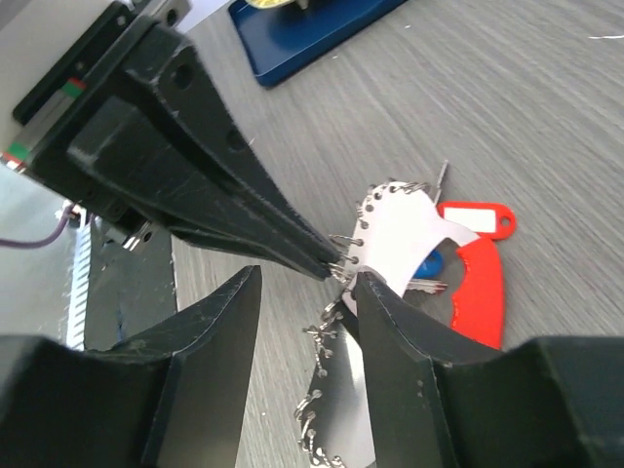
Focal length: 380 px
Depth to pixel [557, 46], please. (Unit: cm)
Looks like 27.1cm.
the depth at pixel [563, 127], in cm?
Roughly 24.1cm.
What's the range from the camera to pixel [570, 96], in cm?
Around 24.9cm.
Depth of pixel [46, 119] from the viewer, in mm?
About 110mm from the camera.
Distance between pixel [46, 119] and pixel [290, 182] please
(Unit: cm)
Best guess: 22.0cm.
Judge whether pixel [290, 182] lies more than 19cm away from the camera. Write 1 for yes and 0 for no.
1
